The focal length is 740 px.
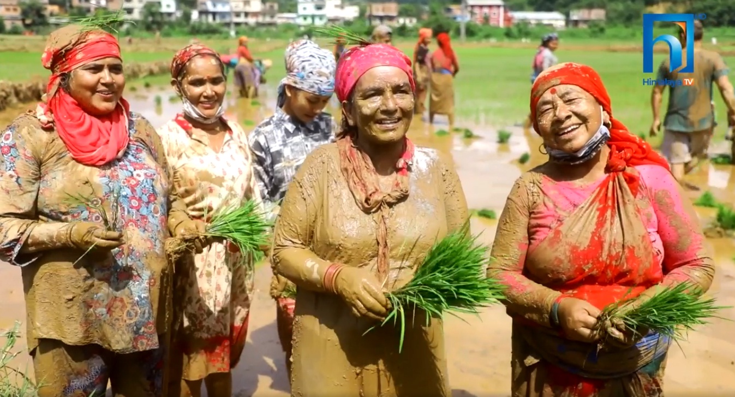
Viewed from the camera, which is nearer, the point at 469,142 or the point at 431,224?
the point at 431,224

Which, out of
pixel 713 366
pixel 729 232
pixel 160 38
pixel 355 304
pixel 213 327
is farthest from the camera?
pixel 160 38

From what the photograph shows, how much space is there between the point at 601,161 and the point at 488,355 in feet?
8.71

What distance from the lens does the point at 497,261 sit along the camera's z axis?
307cm

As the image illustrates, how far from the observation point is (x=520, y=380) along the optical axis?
3176 millimetres

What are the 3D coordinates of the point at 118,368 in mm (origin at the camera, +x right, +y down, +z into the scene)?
(-1205, 822, 3600)

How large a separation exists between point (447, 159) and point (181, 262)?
1746mm

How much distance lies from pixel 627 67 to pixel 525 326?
1204 inches

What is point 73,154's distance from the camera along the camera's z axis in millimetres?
3264

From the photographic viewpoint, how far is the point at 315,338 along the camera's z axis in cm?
292

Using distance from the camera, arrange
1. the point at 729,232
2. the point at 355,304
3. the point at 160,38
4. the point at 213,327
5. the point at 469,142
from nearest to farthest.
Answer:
the point at 355,304 → the point at 213,327 → the point at 729,232 → the point at 469,142 → the point at 160,38

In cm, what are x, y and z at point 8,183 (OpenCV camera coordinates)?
(-153, -7, 318)

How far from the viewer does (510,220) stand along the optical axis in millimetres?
3055

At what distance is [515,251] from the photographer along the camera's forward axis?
9.95 ft

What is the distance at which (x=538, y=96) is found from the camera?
3.00 meters

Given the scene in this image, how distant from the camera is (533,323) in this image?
3.04 m

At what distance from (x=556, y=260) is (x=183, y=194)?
6.84 feet

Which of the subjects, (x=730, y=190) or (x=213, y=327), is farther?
(x=730, y=190)

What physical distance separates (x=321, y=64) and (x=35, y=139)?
1.82 meters

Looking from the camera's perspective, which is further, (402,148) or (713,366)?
(713,366)

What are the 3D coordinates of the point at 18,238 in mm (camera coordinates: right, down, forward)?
(-1489, 172, 3170)

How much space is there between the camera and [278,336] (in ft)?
19.1

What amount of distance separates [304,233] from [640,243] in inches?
51.5
